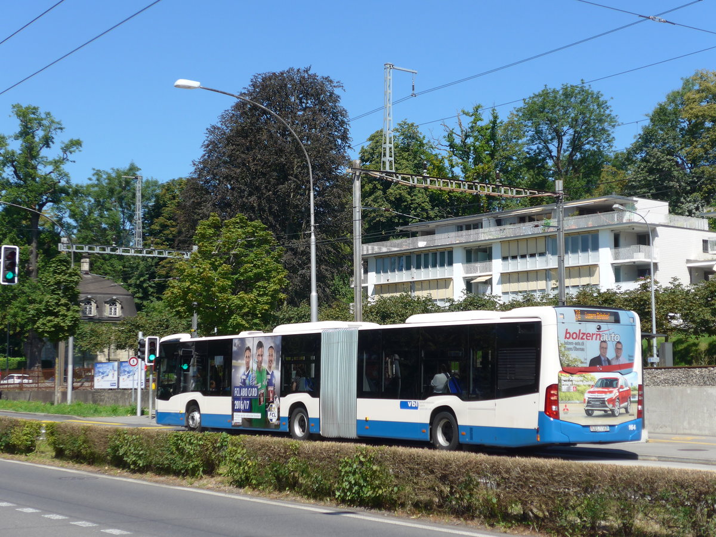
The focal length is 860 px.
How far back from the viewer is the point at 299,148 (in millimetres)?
52250

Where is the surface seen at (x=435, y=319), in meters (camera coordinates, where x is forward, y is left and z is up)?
(19.20, -1.73, -1.14)

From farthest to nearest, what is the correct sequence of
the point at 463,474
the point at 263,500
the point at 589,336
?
the point at 589,336 > the point at 263,500 > the point at 463,474

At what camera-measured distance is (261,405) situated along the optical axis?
23.7m

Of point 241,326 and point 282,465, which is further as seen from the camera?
point 241,326

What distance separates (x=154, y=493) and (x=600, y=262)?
52.8 m

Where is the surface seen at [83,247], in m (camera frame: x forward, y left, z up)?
(43.41, 13.80, 1.07)

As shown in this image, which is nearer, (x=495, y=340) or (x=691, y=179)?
(x=495, y=340)

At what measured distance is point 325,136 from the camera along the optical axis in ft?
174

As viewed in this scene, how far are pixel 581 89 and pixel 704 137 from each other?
38.9ft

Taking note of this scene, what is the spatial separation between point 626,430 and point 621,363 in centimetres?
132

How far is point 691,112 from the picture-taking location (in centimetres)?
7250

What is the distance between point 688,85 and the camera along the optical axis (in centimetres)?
7681

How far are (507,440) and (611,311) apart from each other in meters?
3.51

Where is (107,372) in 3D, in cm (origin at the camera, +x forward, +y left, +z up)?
(5109, 1486, -617)

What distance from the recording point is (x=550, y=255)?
215ft

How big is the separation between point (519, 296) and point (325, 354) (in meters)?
46.7

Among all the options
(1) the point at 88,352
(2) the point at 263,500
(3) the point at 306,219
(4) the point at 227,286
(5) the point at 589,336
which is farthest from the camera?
(1) the point at 88,352

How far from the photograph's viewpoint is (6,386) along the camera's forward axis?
59094mm

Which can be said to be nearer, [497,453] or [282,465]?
[282,465]

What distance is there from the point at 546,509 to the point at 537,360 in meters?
7.04

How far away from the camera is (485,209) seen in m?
78.4

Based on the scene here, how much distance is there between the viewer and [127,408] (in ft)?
133
